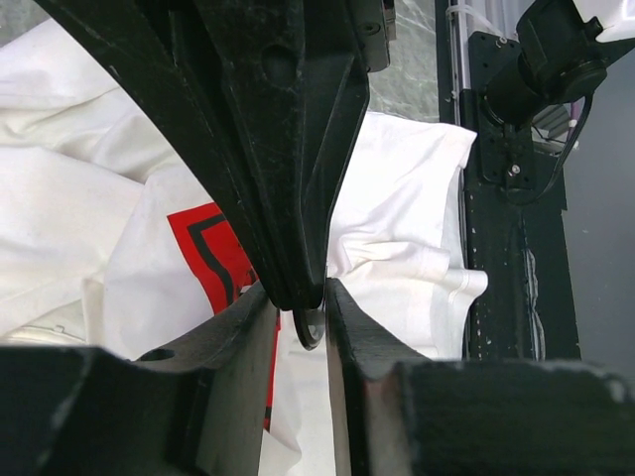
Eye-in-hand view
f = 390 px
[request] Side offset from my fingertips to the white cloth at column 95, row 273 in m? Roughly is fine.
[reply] left: 0.16 m
